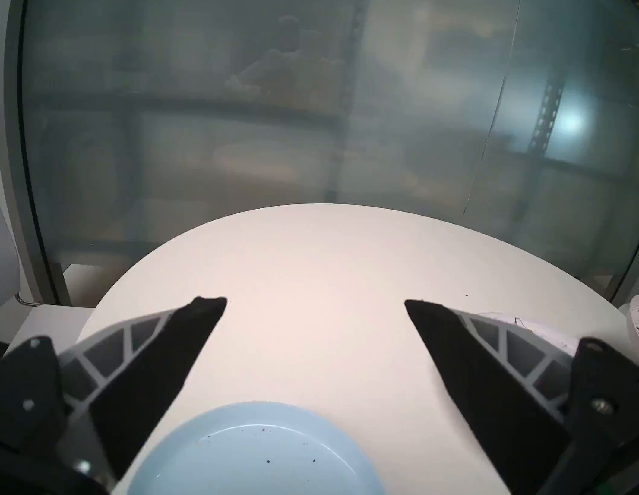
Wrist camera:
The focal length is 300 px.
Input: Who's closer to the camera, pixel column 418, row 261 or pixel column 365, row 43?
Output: pixel column 418, row 261
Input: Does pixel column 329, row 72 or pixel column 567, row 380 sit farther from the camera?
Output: pixel column 329, row 72
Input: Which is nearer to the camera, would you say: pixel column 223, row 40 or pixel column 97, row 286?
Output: pixel column 223, row 40
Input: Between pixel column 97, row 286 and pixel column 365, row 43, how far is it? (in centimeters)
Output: 123.1 centimeters
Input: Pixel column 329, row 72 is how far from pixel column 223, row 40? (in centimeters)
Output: 27.7 centimeters
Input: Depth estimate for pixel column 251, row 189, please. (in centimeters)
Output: 83.6 centimeters
